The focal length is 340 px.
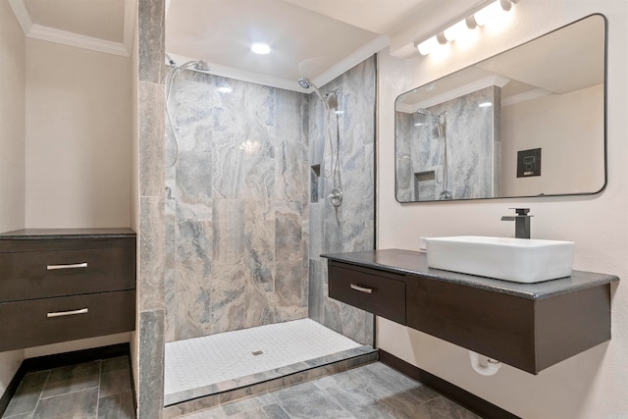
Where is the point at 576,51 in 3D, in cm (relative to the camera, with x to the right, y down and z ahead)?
(109, -66, 142)

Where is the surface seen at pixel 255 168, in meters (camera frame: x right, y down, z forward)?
(-0.54, -0.38, 3.18)

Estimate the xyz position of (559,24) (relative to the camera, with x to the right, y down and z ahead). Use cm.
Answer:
(106, -80, 147)

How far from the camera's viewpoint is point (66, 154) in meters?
2.42

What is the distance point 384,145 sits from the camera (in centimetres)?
246

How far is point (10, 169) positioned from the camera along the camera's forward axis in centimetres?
196

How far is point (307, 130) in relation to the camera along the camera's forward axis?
3436mm

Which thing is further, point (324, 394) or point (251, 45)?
point (251, 45)

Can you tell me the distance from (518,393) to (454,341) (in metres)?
0.70

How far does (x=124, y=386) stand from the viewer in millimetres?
2125

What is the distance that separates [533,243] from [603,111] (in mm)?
578

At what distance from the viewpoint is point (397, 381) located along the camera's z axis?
218cm

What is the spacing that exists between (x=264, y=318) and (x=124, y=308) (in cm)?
152

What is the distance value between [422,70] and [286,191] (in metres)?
1.68

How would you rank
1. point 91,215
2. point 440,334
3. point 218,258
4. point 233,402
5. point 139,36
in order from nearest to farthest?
point 440,334
point 139,36
point 233,402
point 91,215
point 218,258

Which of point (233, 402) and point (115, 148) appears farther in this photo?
point (115, 148)

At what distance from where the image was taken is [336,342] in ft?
8.98

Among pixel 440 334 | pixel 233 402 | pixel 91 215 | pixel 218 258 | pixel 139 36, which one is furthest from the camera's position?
pixel 218 258

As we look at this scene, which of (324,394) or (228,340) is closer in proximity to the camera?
(324,394)

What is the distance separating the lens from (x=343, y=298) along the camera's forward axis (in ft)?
6.03

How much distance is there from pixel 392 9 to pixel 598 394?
202 cm

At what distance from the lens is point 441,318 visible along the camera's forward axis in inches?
52.6

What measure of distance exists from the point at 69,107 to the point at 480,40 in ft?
8.82
